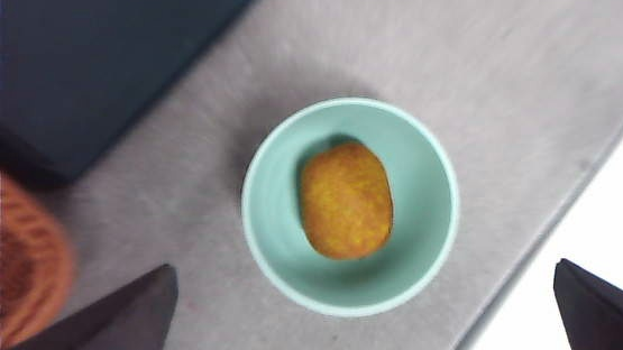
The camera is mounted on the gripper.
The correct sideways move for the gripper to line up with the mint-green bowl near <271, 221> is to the left.
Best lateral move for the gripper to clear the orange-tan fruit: right.
